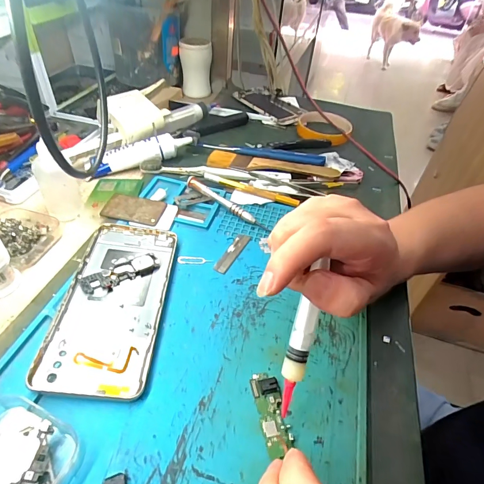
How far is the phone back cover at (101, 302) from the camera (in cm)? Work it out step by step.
Edge pixels: (120, 225), (83, 396)
True size ≈ 14.3 cm
Size in the image = √((120 − 83)² + (396 − 225)²) = 175 px
Focal length ≈ 340 px
Distance from the camera = focal length × true size / size in the image = 340 × 14.3 / 175 = 27.8 cm
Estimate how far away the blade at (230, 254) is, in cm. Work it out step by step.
Edge pixels: (246, 235), (217, 272)
True size ≈ 4.5 cm
Size in the image = √((246 − 217)² + (272 − 235)²) = 47 px
Distance from the camera = focal length × true size / size in the image = 340 × 4.5 / 47 = 32.6 cm
